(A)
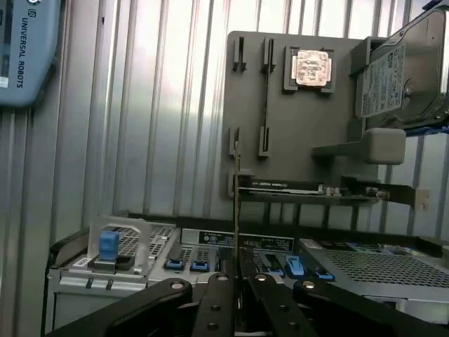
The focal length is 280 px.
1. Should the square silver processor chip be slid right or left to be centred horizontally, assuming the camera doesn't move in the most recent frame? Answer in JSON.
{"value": "left"}
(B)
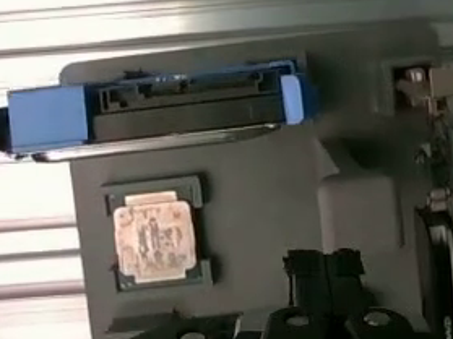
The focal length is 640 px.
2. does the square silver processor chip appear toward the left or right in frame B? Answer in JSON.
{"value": "left"}
